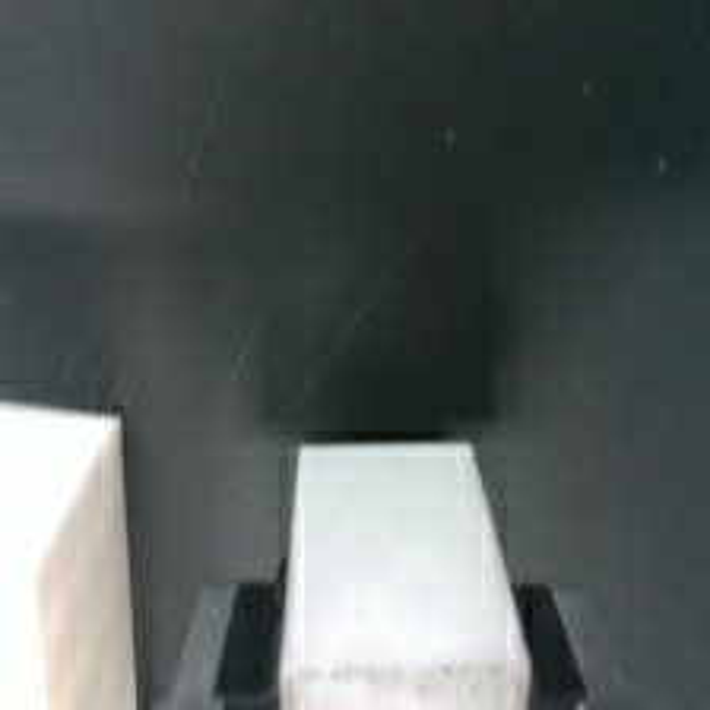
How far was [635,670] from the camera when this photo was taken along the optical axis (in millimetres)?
116

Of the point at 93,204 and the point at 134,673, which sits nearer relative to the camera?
the point at 93,204

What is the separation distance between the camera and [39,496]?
0.085 m

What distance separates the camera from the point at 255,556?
109 mm

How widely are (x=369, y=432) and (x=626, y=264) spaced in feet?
0.173

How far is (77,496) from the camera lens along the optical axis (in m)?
0.087

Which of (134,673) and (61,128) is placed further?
(134,673)

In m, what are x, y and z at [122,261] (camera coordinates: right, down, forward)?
(-0.045, -0.009, 0.095)

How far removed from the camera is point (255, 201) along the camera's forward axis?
9.3cm

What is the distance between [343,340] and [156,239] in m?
0.037

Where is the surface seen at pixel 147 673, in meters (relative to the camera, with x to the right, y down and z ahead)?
(-0.049, 0.042, 0.115)

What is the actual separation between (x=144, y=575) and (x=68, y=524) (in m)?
0.028

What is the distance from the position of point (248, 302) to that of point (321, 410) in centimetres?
1.9

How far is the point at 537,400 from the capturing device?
0.102 m

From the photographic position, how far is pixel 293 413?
4.01 inches

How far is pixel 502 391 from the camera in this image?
10.1 cm

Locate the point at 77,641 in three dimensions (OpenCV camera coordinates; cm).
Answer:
(-4.9, 2.9, 8.8)

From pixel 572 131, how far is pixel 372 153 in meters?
0.036

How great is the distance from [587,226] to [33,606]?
0.327 feet

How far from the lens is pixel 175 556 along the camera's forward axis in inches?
4.27
